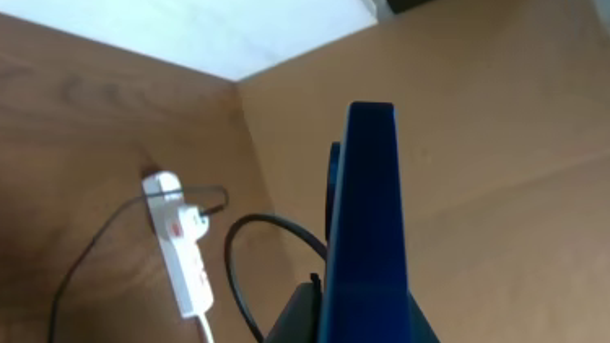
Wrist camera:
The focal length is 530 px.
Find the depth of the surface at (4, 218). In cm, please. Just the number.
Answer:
56.1
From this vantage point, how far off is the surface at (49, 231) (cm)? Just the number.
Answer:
60.7
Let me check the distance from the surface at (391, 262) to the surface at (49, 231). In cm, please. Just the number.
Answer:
60.0
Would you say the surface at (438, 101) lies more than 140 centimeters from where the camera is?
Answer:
No
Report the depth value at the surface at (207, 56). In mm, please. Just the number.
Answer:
991
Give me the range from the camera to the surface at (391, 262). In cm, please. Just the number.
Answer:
8.4
